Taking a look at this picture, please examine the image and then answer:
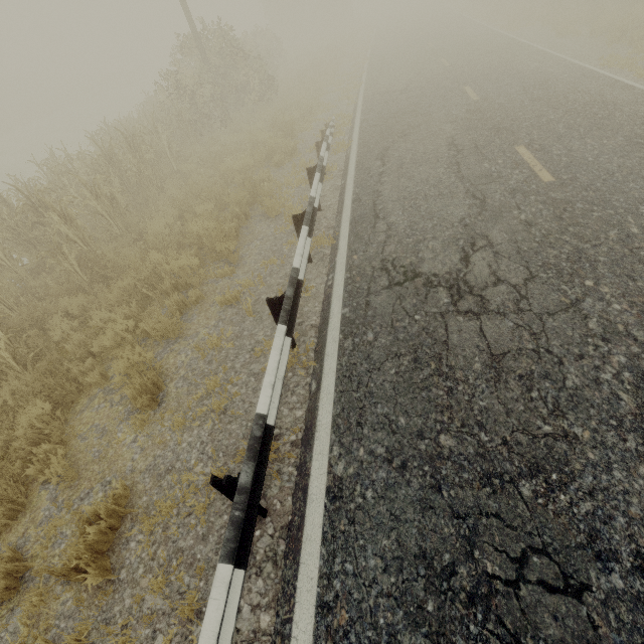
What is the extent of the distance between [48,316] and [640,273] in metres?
9.75

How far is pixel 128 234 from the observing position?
8070 mm

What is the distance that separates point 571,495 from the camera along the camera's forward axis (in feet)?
8.17

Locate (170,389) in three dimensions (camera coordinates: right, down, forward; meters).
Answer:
(-2.09, 0.94, 4.45)

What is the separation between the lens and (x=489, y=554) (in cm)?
237

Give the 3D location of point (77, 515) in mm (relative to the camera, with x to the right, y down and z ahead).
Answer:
(-2339, 1856, 3086)

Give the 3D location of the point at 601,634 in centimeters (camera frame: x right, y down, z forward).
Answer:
(172, 192, 198)

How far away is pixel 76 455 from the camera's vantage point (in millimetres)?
4020

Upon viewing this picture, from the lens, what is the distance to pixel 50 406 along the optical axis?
14.1 ft

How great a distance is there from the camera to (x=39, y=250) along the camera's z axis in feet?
25.7

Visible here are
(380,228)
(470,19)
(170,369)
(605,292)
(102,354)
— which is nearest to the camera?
(605,292)

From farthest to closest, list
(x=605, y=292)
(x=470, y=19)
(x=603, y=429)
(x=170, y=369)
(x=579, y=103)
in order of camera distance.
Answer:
(x=470, y=19)
(x=579, y=103)
(x=170, y=369)
(x=605, y=292)
(x=603, y=429)

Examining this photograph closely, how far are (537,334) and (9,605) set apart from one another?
5.87m

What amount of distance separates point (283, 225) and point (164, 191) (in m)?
6.07

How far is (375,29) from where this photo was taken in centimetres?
3181

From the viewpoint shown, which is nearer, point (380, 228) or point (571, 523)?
point (571, 523)

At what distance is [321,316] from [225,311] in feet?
5.71

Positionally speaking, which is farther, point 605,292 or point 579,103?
point 579,103

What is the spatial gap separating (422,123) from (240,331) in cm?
835

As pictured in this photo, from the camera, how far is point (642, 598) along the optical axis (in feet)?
6.70

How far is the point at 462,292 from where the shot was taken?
426 centimetres

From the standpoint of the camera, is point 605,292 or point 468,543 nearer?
point 468,543
